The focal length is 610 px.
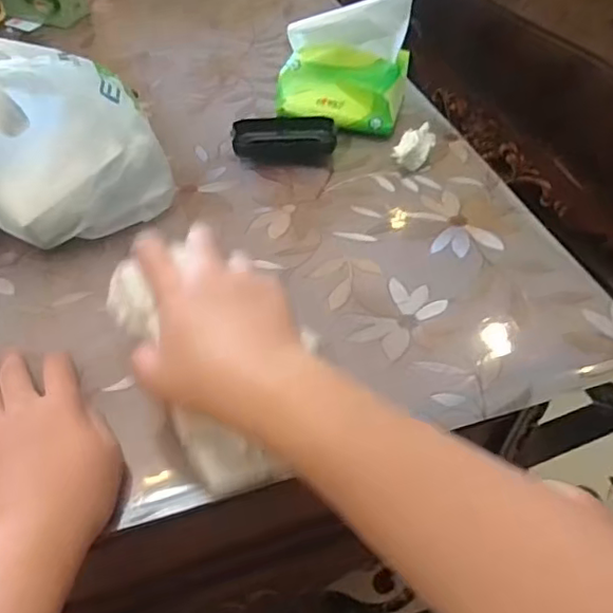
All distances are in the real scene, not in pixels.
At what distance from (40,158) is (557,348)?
44.4 cm

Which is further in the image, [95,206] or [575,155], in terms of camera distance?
[575,155]

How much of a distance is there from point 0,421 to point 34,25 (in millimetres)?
705

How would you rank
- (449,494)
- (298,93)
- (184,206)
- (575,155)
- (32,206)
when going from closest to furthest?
(449,494) → (32,206) → (184,206) → (298,93) → (575,155)

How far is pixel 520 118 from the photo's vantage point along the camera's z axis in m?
1.228

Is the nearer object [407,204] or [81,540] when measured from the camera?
[81,540]

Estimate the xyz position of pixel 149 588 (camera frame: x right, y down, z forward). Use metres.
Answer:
(-0.166, 0.297, 0.648)

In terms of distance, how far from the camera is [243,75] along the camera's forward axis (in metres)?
0.787

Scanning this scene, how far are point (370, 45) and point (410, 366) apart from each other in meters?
0.370

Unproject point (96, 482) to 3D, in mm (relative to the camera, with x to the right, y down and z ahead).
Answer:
(-132, 111, 382)

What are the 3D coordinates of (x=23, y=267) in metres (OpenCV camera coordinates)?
(-0.262, -0.036, 0.552)

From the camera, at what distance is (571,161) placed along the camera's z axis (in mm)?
1140

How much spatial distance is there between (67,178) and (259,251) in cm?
18.1

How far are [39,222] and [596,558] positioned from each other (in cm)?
48.2

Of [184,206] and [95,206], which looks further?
[184,206]

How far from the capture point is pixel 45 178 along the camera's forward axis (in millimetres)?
510

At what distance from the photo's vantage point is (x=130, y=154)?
21.93 inches

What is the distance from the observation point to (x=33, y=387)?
16.78 inches

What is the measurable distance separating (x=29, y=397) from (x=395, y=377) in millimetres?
268

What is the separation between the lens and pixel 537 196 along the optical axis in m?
1.237

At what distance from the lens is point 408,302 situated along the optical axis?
1.730 ft

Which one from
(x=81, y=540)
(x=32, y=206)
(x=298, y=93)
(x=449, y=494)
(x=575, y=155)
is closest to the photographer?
(x=449, y=494)

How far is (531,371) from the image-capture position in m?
0.479
